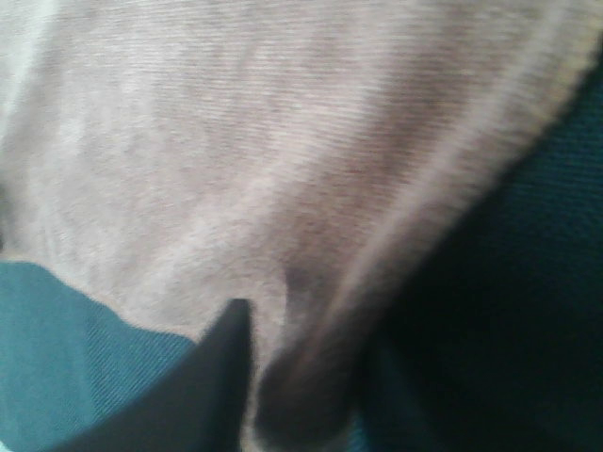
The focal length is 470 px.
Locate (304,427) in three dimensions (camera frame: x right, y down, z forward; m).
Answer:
(0.001, 0.050, 0.109)

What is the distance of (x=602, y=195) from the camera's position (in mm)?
84

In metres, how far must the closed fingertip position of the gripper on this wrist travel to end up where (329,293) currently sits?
0.015

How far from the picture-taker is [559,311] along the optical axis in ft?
0.300

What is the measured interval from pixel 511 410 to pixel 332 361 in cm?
4.4

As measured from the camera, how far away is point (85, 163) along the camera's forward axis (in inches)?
7.35

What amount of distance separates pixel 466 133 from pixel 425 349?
0.043 m

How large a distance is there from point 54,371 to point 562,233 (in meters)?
0.256

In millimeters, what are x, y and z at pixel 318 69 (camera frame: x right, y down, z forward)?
(4, -33, 111)

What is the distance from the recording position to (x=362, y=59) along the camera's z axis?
0.104 m

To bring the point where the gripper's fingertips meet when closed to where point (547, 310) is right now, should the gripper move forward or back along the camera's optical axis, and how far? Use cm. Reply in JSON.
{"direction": "back", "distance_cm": 2.8}

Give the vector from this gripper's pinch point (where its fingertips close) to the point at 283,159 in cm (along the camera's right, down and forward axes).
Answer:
(-0.5, -4.4, 0.2)

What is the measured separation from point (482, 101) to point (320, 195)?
43mm

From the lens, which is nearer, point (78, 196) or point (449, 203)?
point (449, 203)

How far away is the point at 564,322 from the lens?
0.299 ft

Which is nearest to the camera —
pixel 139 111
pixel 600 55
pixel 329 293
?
pixel 600 55

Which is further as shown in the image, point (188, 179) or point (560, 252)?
point (188, 179)

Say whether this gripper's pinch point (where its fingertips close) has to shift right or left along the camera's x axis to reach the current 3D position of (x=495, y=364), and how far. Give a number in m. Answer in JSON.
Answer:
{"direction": "right", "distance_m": 0.041}

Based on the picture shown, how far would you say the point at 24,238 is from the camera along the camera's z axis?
0.239 metres

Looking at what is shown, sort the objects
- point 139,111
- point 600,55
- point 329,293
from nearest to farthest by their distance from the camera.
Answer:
point 600,55
point 329,293
point 139,111

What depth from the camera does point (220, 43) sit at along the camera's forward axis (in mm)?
129

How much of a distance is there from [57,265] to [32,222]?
0.026m

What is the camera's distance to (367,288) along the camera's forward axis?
10.5 centimetres

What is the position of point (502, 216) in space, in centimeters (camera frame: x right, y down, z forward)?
(4.0, 0.1, 9.4)

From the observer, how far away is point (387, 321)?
0.350ft

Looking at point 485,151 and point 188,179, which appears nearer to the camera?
point 485,151

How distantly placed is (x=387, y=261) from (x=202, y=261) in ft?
0.221
